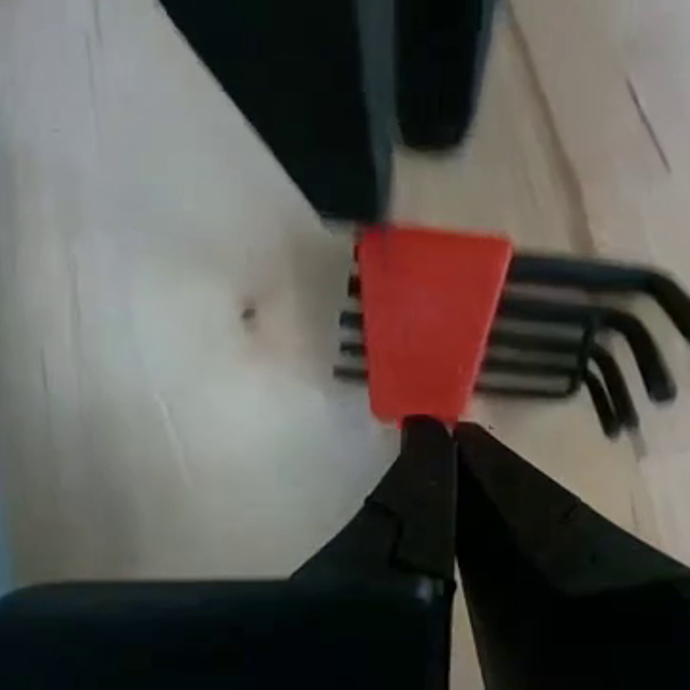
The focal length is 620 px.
Query: How far away from the fingertips is the red plastic holder at (432, 271)?
A) 3.3 cm
B) 5.0 cm
C) 7.7 cm
Result: A
